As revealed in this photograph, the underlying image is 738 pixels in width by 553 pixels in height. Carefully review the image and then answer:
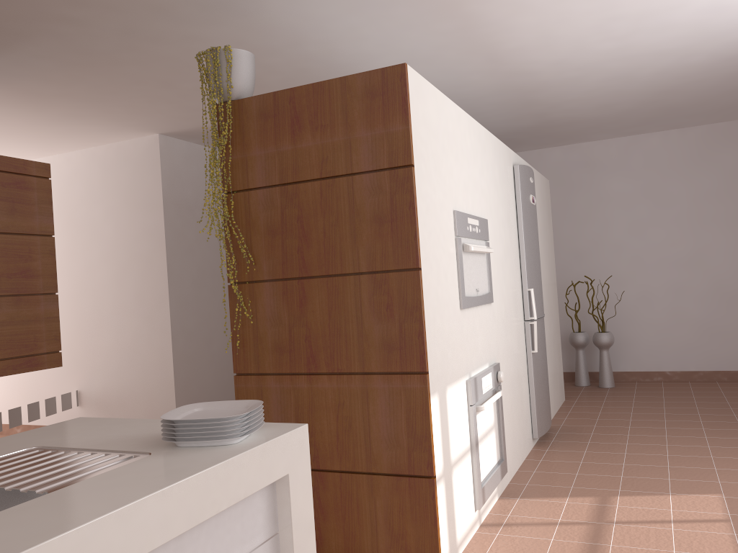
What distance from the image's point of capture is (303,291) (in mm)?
2663

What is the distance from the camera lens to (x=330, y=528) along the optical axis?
103 inches

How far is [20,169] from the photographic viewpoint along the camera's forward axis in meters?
3.59

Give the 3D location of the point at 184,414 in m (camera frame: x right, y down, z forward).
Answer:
(-0.46, 0.34, 1.59)

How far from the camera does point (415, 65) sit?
3.97 meters

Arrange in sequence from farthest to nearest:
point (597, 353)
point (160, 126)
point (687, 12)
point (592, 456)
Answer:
point (597, 353) > point (160, 126) > point (592, 456) > point (687, 12)

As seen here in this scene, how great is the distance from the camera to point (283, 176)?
8.84 ft

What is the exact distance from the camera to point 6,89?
390 cm

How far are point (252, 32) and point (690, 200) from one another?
4.83m

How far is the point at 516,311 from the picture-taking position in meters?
4.07

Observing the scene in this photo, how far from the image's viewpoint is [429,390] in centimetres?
246

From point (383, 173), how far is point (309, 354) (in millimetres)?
803

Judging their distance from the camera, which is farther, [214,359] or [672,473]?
[214,359]

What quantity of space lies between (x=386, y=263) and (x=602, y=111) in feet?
12.3

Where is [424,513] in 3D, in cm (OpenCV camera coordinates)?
(21, 91, 246)

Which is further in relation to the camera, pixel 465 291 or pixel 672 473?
pixel 672 473

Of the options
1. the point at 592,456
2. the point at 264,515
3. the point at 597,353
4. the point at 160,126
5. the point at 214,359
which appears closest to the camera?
the point at 264,515

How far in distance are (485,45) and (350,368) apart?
218 cm

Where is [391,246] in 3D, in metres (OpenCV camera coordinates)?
(0.09, -0.12, 2.50)

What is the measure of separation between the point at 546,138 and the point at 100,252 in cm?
432

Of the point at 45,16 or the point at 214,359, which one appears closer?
the point at 45,16

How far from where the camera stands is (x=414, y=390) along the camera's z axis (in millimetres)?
2469

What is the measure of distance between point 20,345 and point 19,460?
2.30m
